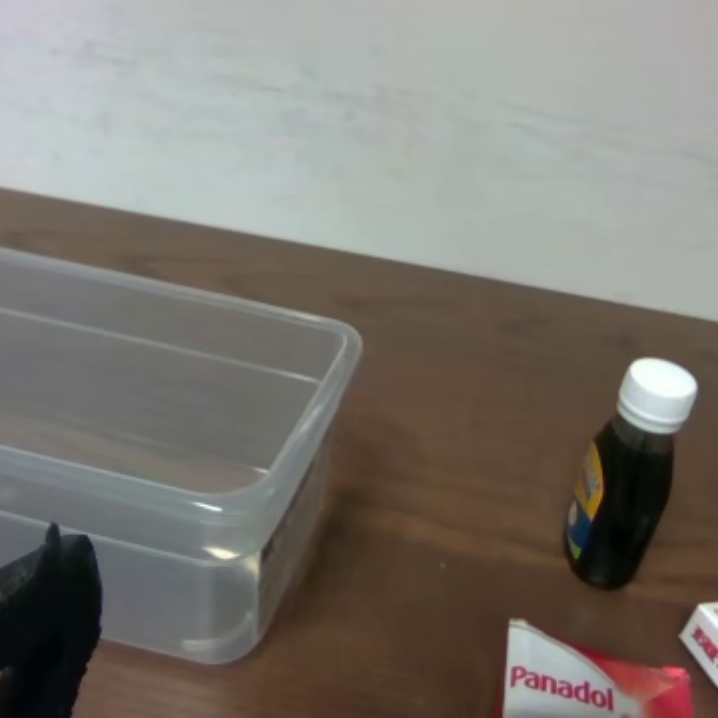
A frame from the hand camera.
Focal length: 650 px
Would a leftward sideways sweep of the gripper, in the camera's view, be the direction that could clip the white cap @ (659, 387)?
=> no
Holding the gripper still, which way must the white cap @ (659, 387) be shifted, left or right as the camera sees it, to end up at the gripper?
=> left
